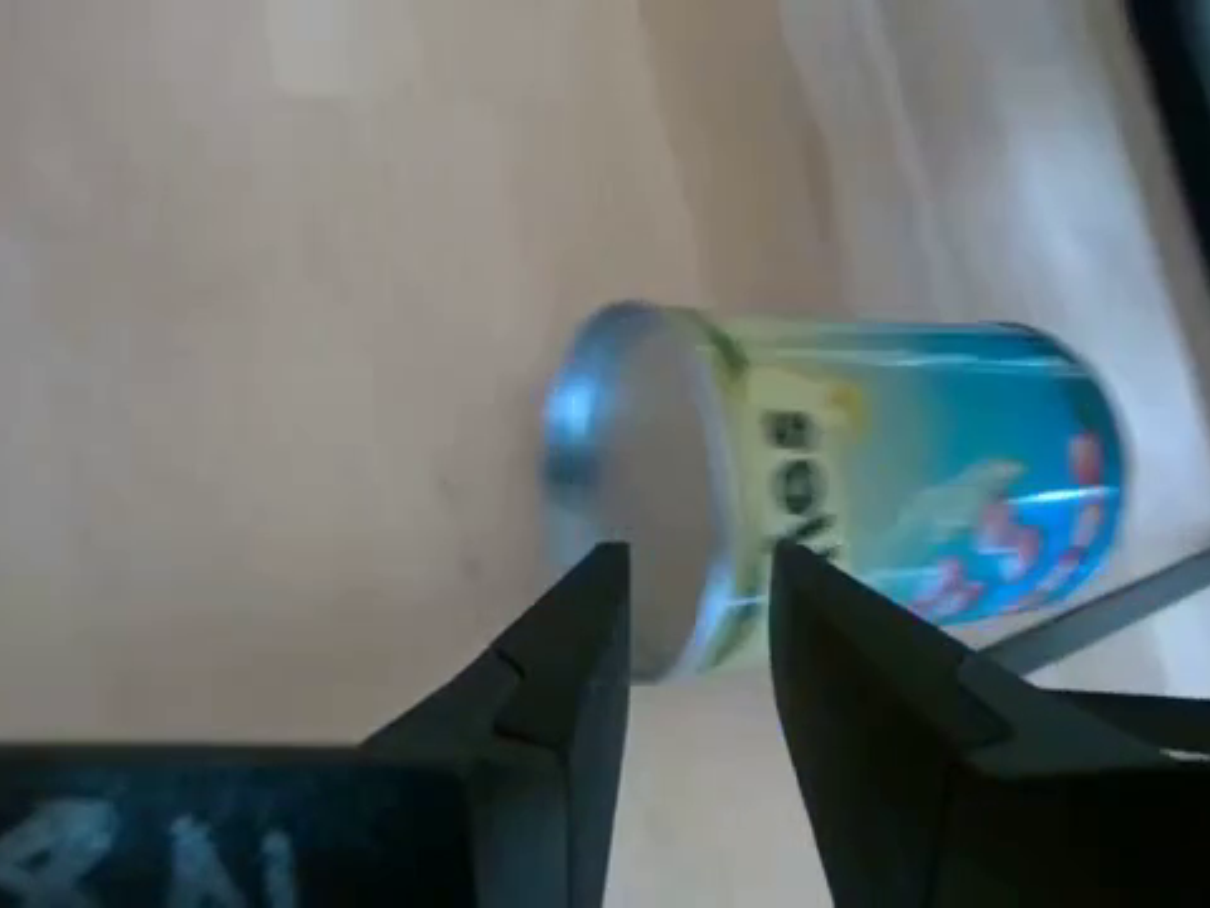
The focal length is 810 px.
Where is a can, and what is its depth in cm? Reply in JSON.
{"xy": [903, 445], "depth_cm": 13.2}
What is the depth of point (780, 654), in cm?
9.8
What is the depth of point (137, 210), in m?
0.148
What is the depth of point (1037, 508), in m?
0.144
